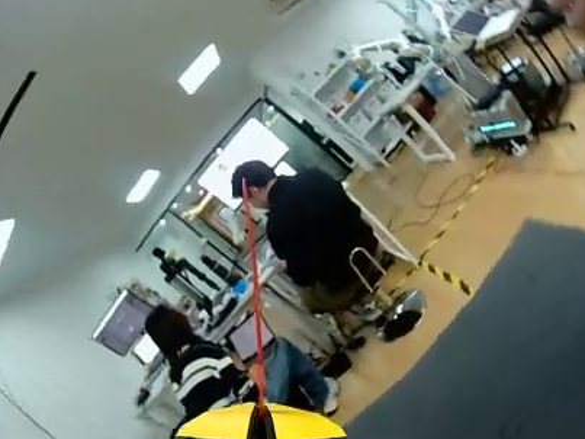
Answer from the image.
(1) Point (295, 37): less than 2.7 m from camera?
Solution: No.
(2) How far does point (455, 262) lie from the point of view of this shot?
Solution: About 1.63 m.
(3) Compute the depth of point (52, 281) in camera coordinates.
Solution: About 3.13 m.
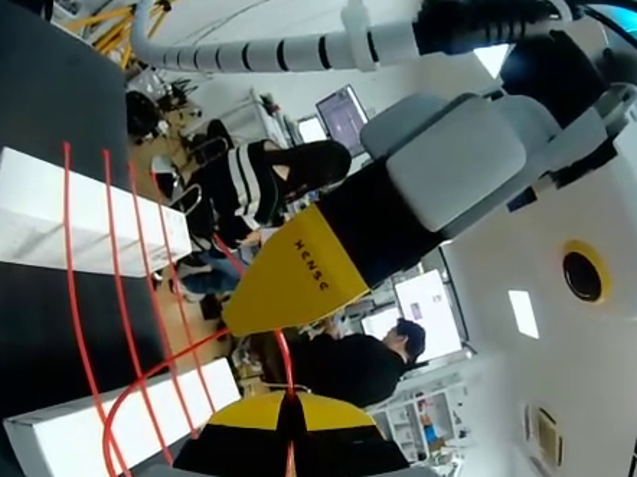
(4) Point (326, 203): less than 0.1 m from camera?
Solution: Yes.
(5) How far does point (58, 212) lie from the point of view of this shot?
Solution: About 0.19 m.
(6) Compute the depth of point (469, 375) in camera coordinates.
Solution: About 3.87 m.
